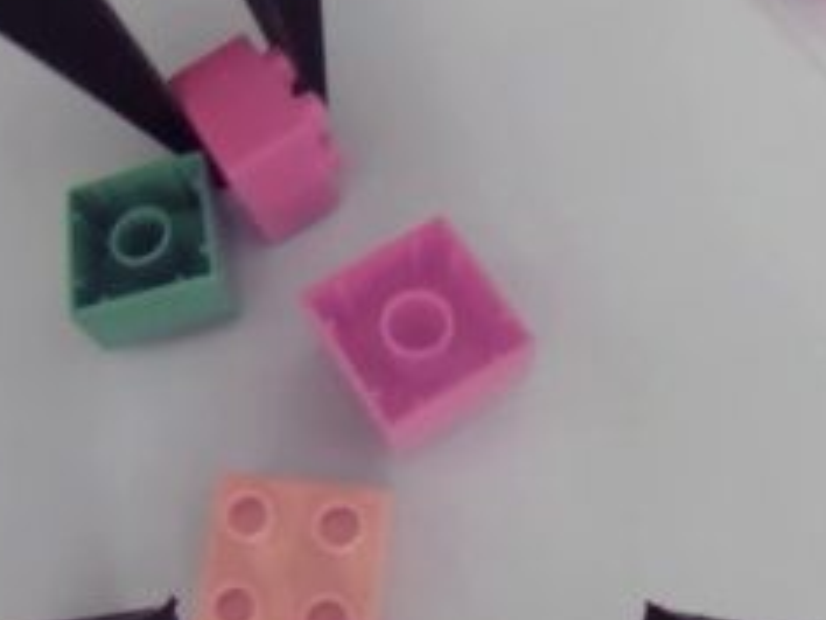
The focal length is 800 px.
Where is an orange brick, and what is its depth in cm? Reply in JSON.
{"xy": [295, 572], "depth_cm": 13.4}
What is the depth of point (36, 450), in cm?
16.1
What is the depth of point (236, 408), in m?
0.162
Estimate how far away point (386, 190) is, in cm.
17.5
